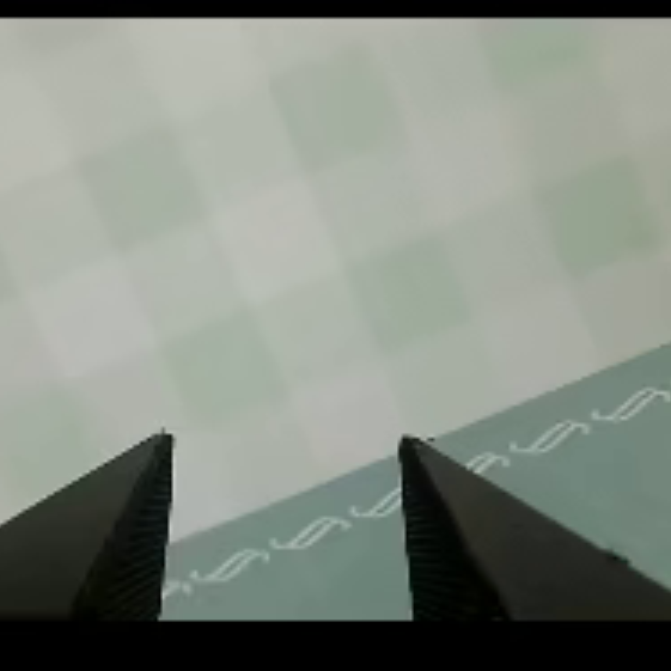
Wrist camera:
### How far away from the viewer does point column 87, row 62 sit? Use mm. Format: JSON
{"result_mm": 313}

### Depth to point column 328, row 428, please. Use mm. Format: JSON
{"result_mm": 342}

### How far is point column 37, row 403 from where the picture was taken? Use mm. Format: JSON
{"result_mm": 330}

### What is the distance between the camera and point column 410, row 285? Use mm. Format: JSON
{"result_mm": 336}

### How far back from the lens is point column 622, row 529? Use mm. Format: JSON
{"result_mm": 357}

